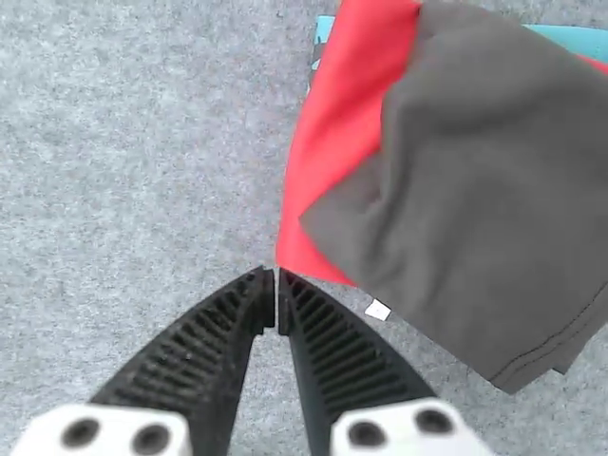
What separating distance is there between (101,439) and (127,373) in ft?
0.06

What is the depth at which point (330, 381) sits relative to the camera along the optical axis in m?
0.09

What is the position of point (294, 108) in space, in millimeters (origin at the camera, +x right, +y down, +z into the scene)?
(-3, -65, 243)

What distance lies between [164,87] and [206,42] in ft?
0.11

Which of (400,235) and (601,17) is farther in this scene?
(601,17)

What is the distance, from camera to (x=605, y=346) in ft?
0.91

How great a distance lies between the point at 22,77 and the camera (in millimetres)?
238

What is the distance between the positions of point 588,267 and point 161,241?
0.23m

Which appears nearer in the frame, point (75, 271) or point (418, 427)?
point (418, 427)

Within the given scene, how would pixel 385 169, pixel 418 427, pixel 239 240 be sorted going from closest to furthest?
pixel 418 427 → pixel 385 169 → pixel 239 240

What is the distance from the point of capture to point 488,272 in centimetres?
21.6

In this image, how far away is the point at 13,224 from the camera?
0.25 m

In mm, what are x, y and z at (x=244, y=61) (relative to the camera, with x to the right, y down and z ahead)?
(-30, -89, 238)

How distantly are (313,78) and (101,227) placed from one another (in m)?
0.15

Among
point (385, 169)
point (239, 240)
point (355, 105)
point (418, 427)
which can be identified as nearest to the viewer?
point (418, 427)

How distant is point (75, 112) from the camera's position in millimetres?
242

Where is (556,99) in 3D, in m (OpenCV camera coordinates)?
(0.116, -0.056, 0.195)

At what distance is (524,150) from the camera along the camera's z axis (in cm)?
20.1

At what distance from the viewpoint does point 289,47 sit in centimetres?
23.7

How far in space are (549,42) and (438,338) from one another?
0.15 m

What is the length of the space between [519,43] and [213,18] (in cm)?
15.3

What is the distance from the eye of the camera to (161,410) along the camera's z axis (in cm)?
7.9

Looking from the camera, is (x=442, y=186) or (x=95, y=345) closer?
(x=442, y=186)
